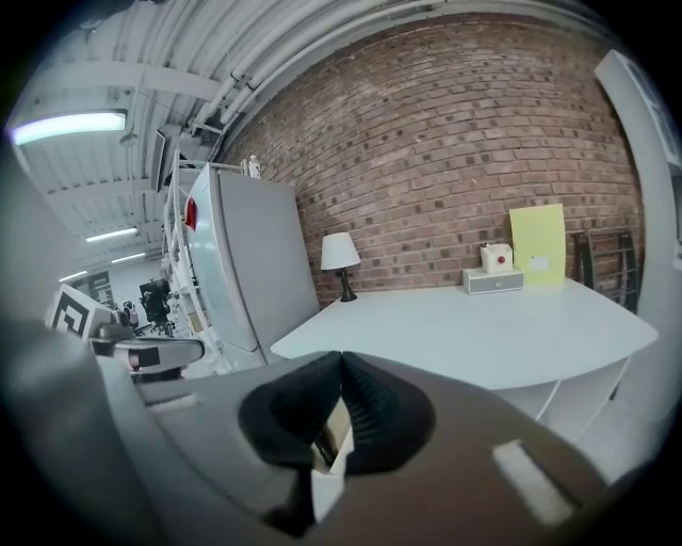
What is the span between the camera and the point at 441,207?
0.66 meters

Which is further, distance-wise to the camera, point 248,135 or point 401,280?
point 248,135

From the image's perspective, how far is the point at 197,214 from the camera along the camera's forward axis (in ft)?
1.95

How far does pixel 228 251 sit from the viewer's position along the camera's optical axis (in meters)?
0.59

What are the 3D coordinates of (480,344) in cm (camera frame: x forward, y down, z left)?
(31.1, 18.4, -35.1)

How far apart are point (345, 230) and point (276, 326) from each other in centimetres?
65.2

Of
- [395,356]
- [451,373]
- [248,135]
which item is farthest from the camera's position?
[248,135]

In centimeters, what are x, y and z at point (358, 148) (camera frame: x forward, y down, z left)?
(77.2, -69.3, -9.8)

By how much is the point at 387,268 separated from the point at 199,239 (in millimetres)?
982

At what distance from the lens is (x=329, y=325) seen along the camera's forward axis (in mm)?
633

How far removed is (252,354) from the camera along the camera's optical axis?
0.61 metres

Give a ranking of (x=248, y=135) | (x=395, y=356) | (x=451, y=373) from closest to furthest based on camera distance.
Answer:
(x=451, y=373) → (x=395, y=356) → (x=248, y=135)

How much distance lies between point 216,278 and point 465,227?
1148mm

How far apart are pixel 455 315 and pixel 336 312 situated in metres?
0.50

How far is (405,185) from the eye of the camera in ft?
2.33

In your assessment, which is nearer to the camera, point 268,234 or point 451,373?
point 451,373

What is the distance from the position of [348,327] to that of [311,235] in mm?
701

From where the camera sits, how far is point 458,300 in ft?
1.83

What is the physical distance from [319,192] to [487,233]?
0.95 m

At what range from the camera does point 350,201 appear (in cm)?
87.3

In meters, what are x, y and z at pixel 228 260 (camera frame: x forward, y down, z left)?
(0.583, -0.047, 0.462)

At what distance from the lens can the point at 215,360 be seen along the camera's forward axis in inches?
47.56

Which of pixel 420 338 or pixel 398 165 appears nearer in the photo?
pixel 420 338
